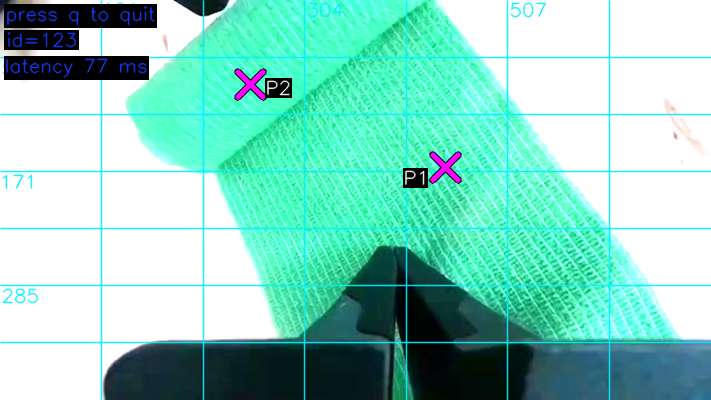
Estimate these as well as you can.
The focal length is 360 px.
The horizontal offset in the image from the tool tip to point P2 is 0.044 meters to the left.
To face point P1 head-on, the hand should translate 0.014 meters to the right and 0.027 meters up.
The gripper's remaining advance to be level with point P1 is 0.009 meters.
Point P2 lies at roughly 0.108 meters from the camera.
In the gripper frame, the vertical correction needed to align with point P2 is 0.051 meters up.
